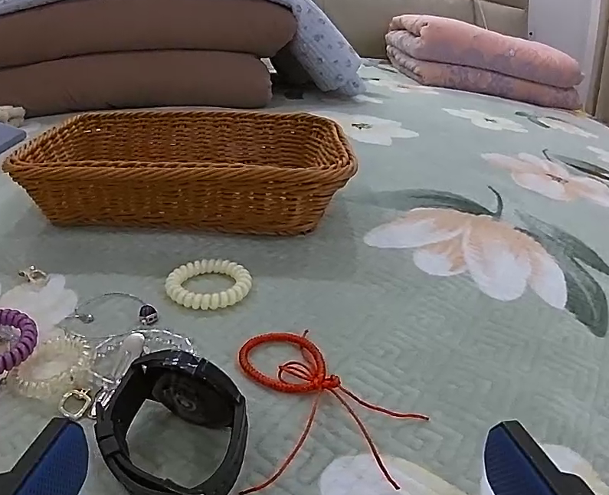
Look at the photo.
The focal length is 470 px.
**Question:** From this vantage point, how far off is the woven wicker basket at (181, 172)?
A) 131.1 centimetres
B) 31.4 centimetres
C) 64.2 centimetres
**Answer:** B

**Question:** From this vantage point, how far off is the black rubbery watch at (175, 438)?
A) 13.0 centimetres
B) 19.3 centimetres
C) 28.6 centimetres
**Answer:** B

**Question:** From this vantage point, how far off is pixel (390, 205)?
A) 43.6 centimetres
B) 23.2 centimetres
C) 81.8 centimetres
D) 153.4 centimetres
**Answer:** A

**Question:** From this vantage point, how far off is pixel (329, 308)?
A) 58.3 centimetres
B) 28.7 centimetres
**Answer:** B

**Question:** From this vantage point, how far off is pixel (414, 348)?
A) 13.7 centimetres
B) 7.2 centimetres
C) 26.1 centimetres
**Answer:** C

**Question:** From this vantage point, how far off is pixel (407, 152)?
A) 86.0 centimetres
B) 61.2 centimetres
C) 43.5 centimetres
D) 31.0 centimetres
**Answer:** B

